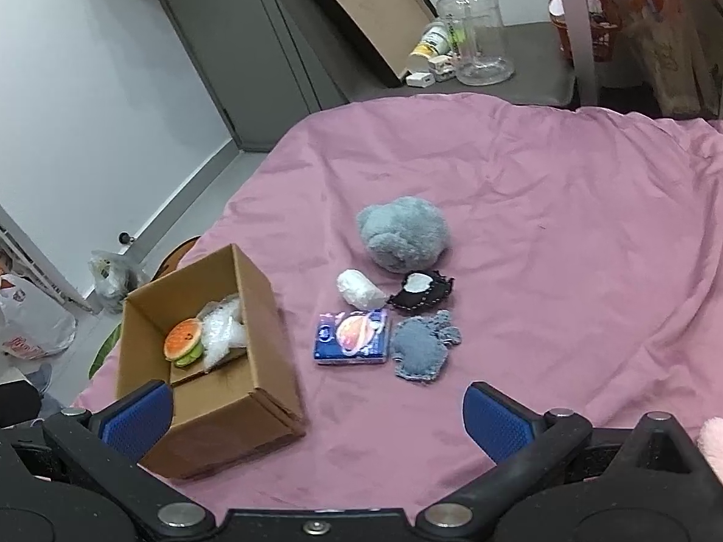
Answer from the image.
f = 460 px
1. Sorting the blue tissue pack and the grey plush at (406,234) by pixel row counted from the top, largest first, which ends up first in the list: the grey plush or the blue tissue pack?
The blue tissue pack.
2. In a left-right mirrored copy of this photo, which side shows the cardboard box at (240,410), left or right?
Right.
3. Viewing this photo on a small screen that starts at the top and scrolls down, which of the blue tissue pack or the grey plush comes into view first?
The grey plush.
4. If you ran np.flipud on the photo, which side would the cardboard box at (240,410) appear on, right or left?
Left.
